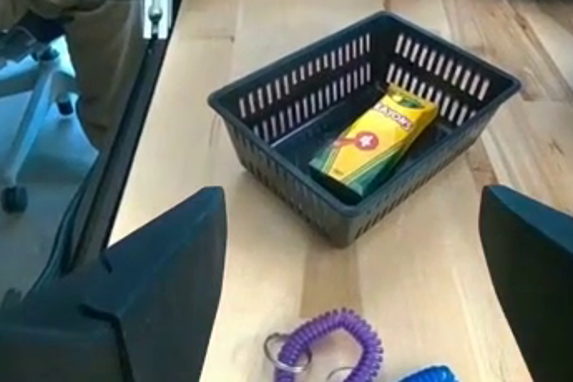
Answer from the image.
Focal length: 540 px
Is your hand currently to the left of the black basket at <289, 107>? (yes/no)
No
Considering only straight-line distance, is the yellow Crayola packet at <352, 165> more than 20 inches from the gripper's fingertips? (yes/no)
No
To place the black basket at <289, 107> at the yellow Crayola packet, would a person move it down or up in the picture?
Down
